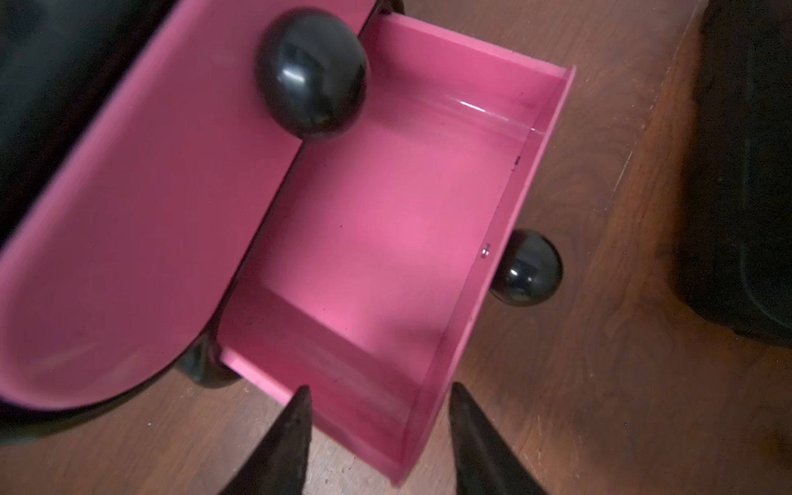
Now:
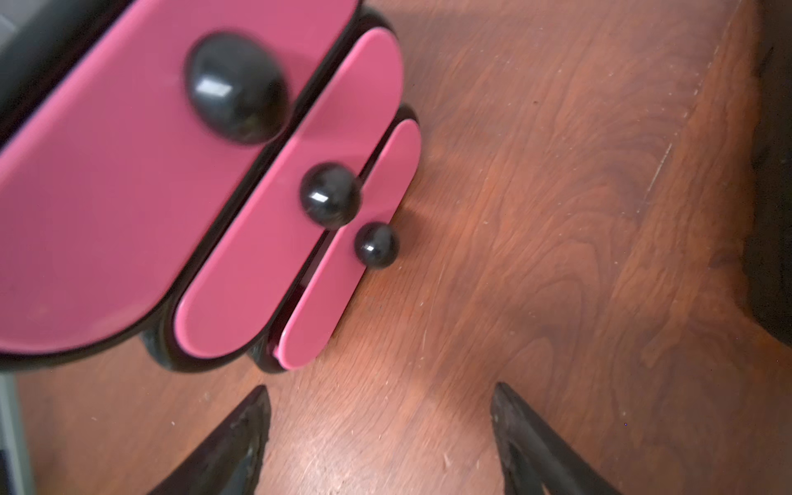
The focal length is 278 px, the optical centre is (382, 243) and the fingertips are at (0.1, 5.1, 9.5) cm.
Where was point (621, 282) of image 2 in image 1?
[591, 269]
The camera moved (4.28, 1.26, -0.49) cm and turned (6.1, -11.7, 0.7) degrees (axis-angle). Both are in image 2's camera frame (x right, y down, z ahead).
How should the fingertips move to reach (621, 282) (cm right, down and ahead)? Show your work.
Match in image 1: (591, 269)
Lens distortion: small
Without the rotation = (591, 269) rotated by (-6.1, 11.7, -0.7) degrees = (704, 305)
Disparity in x = 704 - 621 = 83 px
Pixels from centre = 704 - 382 = 322 px
Depth = (focal length * move right - pixels from centre * move ahead) / disparity = (278 * 4.28 - 322 * (-0.49)) / 83 = (1189.84 - (-157.78)) / 83 = 1347.62 / 83 = 16.2 cm
Right of the camera = (x - centre x) * depth / focal length = (621 - 382) * 16.2 / 278 = 13.9 cm
Down from the camera = (y - centre y) * depth / focal length = (282 - 243) * 16.2 / 278 = 2.3 cm
From the fingertips = (right, down, depth) - fingertips = (13.9, 2.3, 16.2) - (0.1, 5.1, 9.5) = (13.8, -2.8, 6.7) cm
Is that point where the fingertips would close? no
